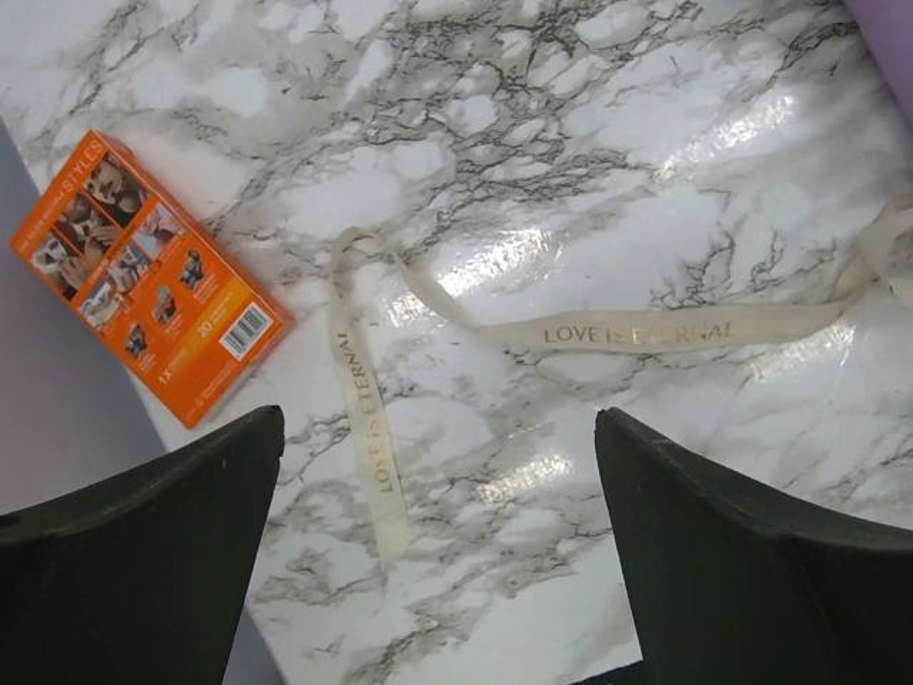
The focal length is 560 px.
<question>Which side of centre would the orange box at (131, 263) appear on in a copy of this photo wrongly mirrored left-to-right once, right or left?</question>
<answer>Right.</answer>
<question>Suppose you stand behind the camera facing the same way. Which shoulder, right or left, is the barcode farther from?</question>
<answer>Right.</answer>
